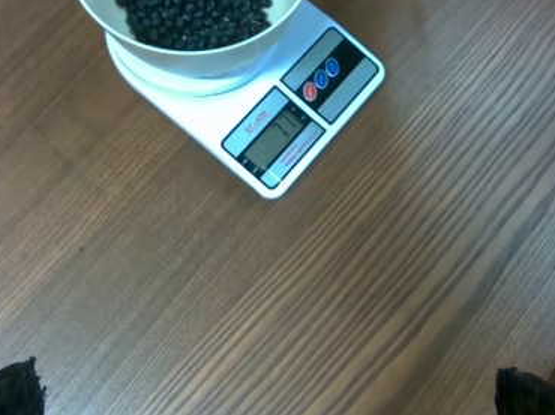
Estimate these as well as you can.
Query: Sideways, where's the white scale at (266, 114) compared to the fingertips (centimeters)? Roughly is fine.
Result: 1 centimeter to the left, more or less.
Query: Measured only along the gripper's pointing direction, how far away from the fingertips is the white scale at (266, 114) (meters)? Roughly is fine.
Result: 0.31 meters ahead.
